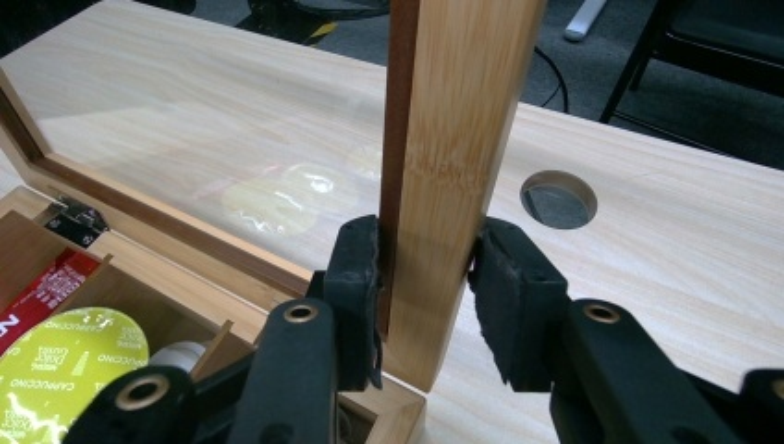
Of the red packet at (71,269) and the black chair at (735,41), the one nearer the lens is the red packet.
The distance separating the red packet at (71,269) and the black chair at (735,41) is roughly 38.5 inches.
